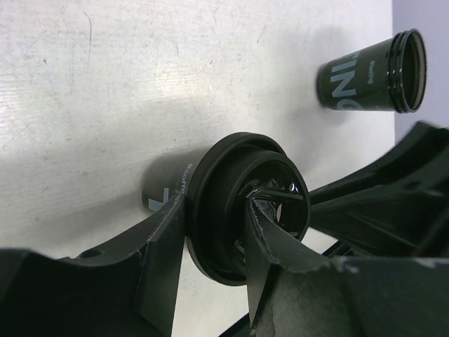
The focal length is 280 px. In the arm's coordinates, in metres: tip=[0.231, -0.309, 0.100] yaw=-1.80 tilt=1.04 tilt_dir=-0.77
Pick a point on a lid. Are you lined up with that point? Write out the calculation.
Lid: pixel (224, 158)
Spot straight below the gripper: (169, 194)
Offset right in the picture ≈ 0.004 m
Offset up in the picture ≈ 0.023 m
Picture right, in the arm's axes = (cos(yaw), sin(yaw)) = (cos(-1.80), sin(-1.80)) = (-0.227, -0.974)
Picture up, in the arm's axes = (-sin(yaw), cos(yaw)) = (0.974, -0.227)
Move = offset right × picture right + offset up × picture up = 0.004 × (-0.227, -0.974) + 0.023 × (0.974, -0.227) = (0.021, -0.009) m
New position = tip + move = (0.231, -0.309) + (0.021, -0.009) = (0.252, -0.318) m
Distance to move = √(0.021² + (-0.009)²) = 0.023 m
Lined up (within 0.02 m)? 0.023 ≥ 0.02, so no
